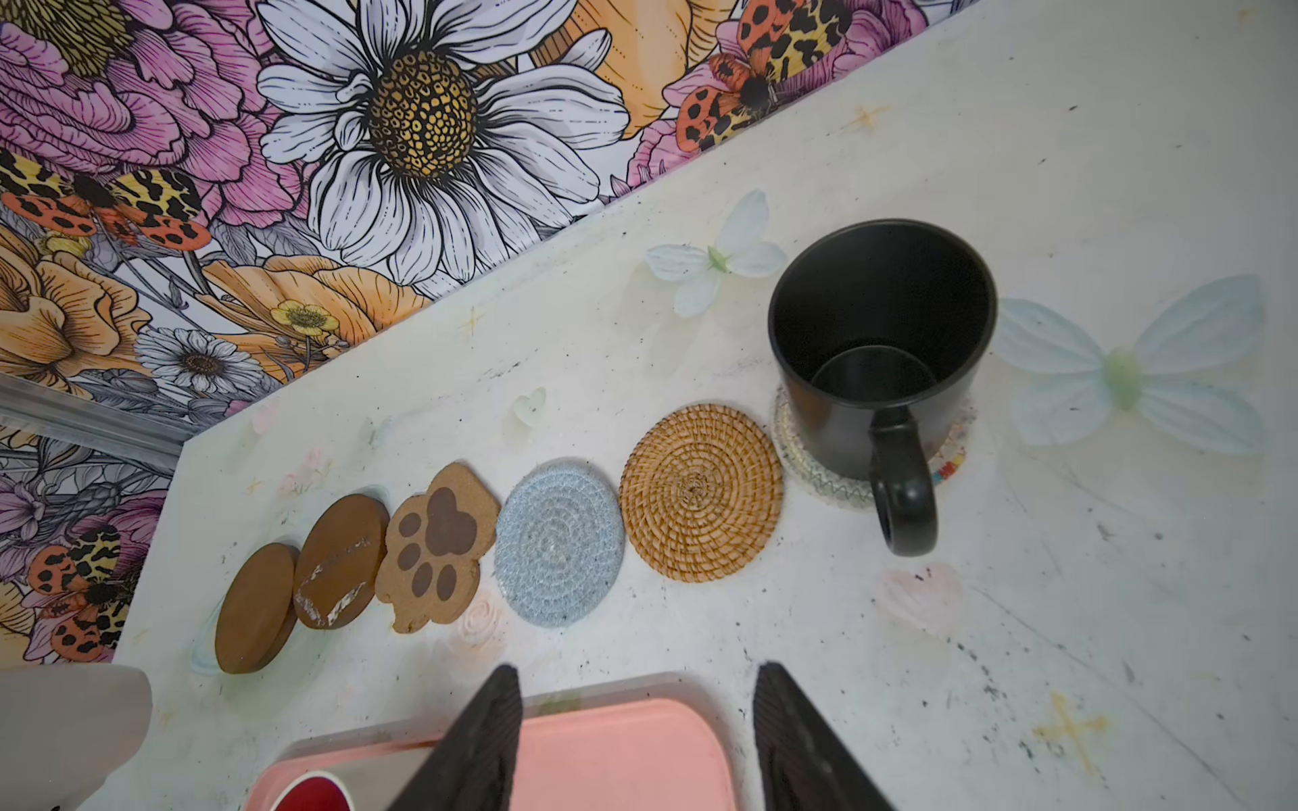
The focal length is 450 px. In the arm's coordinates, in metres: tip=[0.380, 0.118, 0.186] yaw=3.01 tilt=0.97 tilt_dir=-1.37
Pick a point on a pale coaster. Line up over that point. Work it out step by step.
Pale coaster: pixel (808, 466)
Spot straight below the gripper: (777, 664)
Error right in the picture ≈ 0.032 m
Error up in the picture ≈ 0.096 m
Picture right, in the arm's axes = (cos(yaw), sin(yaw)) = (cos(3.01), sin(3.01)) = (-0.991, 0.131)
Picture up, in the arm's axes = (-sin(yaw), cos(yaw)) = (-0.131, -0.991)
Move = error right × picture right + error up × picture up = 0.032 × (-0.991, 0.131) + 0.096 × (-0.131, -0.991) = (-0.044, -0.091) m
Target = tip + move = (0.380, 0.118) + (-0.044, -0.091) = (0.336, 0.027) m
Length of the move = √((-0.044)² + (-0.091)²) = 0.101 m
Lined up already (within 0.02 m)? 0.101 ≥ 0.02, so no
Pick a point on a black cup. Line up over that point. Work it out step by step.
Black cup: pixel (877, 338)
Spot straight below the gripper: (777, 664)
Error right in the picture ≈ 0.079 m
Error up in the picture ≈ 0.151 m
Picture right, in the arm's axes = (cos(yaw), sin(yaw)) = (cos(3.01), sin(3.01)) = (-0.991, 0.131)
Picture up, in the arm's axes = (-sin(yaw), cos(yaw)) = (-0.131, -0.991)
Move = error right × picture right + error up × picture up = 0.079 × (-0.991, 0.131) + 0.151 × (-0.131, -0.991) = (-0.098, -0.139) m
Target = tip + move = (0.380, 0.118) + (-0.098, -0.139) = (0.282, -0.021) m
Length of the move = √((-0.098)² + (-0.139)²) = 0.170 m
Lined up already (within 0.02 m)? 0.170 ≥ 0.02, so no
